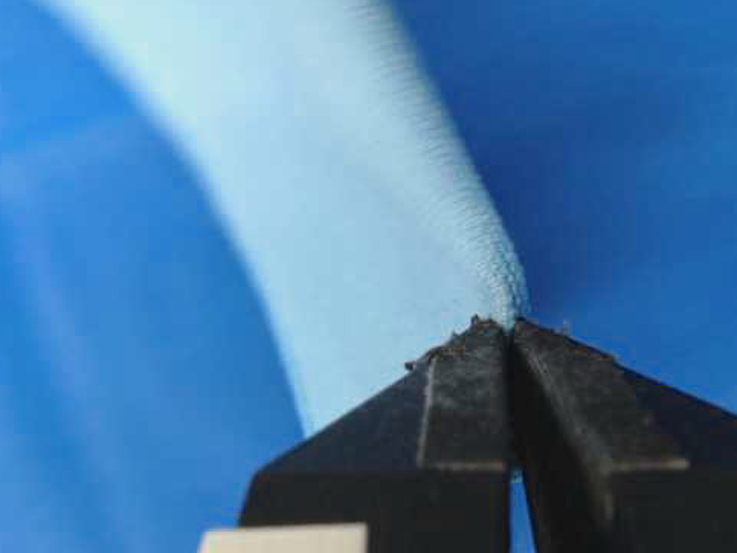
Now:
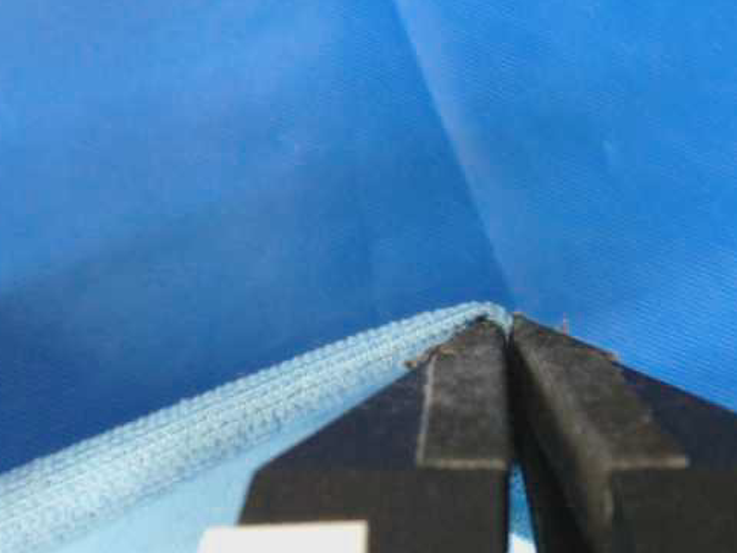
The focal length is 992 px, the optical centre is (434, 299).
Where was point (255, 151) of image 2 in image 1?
out of view
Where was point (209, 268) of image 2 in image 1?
out of view
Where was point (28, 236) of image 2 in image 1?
out of view
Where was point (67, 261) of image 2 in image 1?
out of view
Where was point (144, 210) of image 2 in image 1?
out of view
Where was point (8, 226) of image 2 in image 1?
out of view
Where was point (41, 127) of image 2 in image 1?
out of view
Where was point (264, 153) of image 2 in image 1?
out of view
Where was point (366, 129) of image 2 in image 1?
out of view
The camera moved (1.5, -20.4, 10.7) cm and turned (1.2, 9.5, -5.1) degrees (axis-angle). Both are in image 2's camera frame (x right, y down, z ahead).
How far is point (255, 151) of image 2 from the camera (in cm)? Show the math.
Same point in image 1: out of view, so can't triangulate
Estimated depth ≈ 24.2 cm
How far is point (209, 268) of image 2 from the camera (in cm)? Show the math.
Same point in image 1: out of view, so can't triangulate
Estimated depth ≈ 23.5 cm
